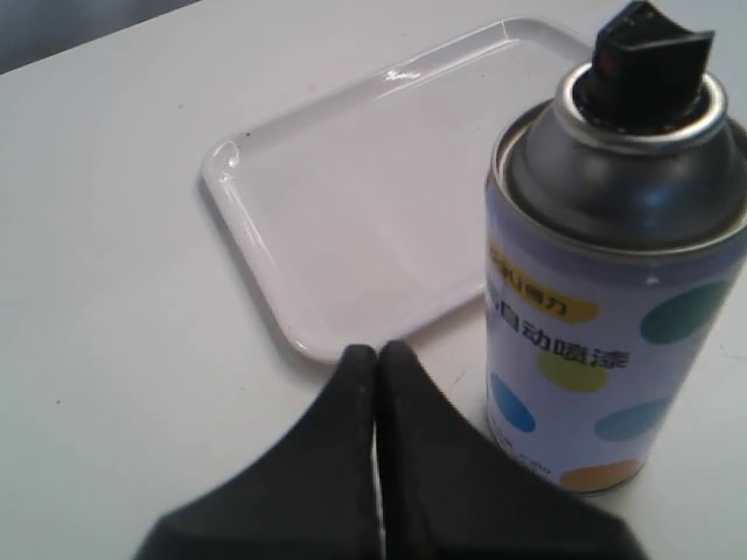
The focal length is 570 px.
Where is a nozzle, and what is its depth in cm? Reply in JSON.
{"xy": [642, 88], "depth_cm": 10.6}
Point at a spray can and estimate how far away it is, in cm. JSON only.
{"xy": [615, 191], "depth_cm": 11.4}
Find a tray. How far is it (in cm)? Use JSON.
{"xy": [348, 197], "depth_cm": 33.2}
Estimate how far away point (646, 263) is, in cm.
11.4
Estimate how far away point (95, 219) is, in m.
0.352
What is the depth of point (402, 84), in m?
0.397
